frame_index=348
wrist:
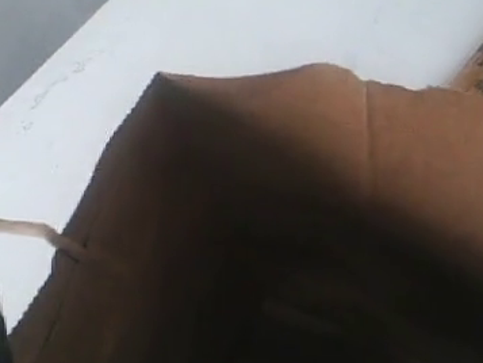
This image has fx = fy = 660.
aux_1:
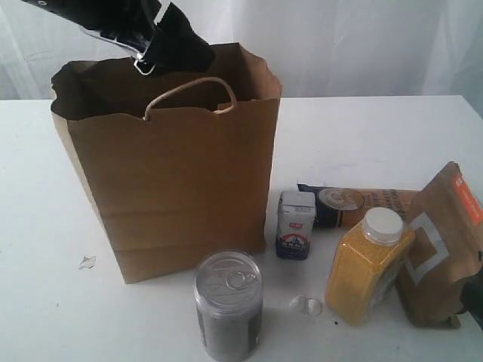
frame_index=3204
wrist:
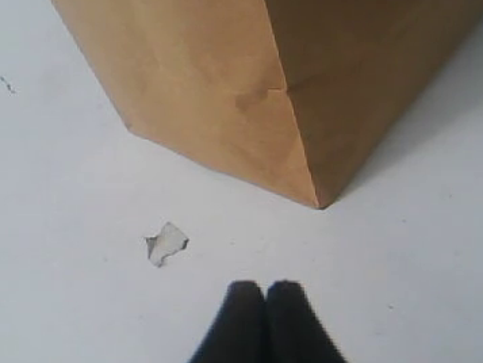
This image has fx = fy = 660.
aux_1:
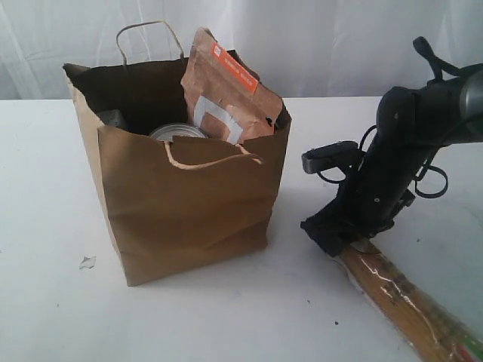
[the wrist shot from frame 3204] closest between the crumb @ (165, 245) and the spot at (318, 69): the spot at (318, 69)
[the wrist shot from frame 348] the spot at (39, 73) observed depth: 65.2 cm
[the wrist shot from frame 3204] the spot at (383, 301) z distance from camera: 27.1 cm
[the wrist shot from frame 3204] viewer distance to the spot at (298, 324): 10.1 cm
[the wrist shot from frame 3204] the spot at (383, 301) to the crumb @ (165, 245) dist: 10.9 cm
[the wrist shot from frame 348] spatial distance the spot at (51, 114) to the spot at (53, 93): 2.5 cm
